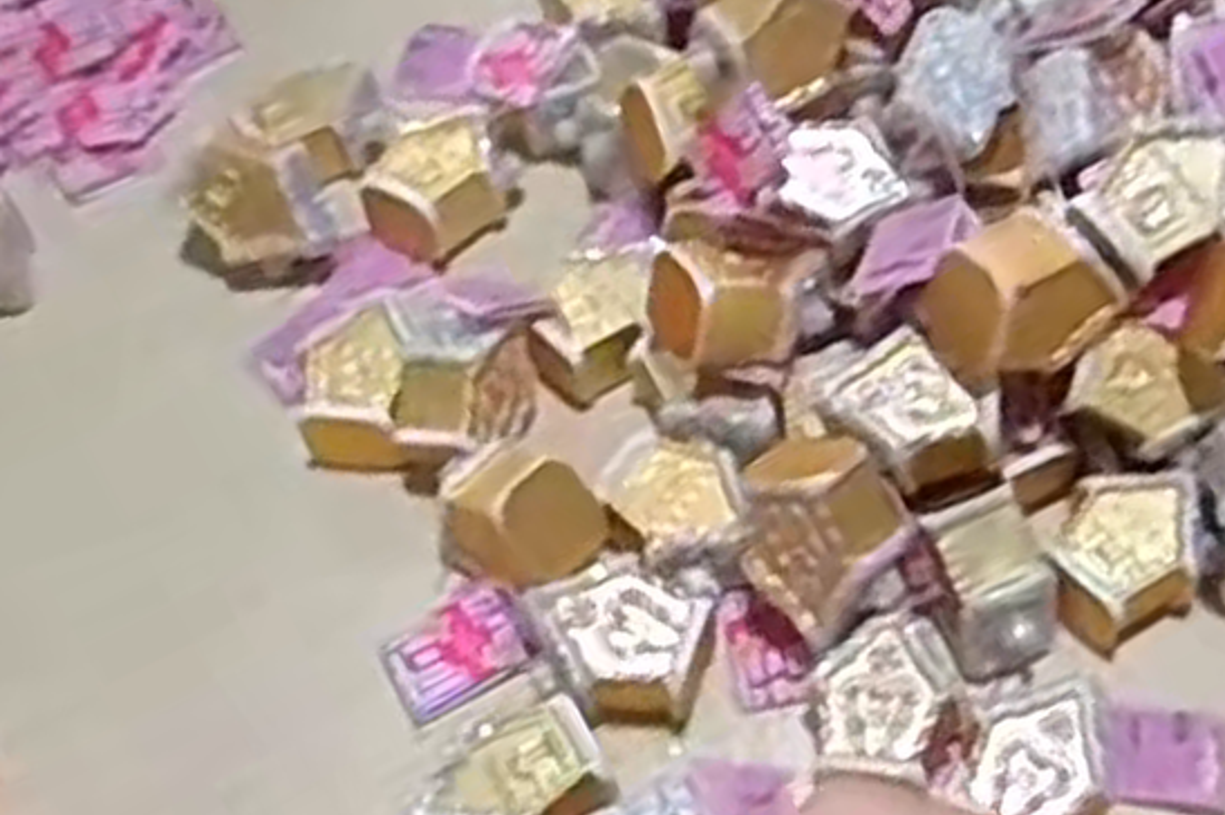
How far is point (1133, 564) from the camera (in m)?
0.738
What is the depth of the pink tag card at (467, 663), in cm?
76.8
